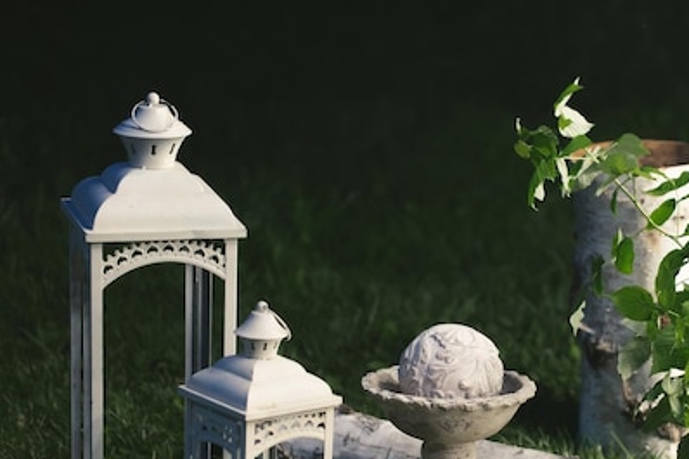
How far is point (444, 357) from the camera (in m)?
6.202
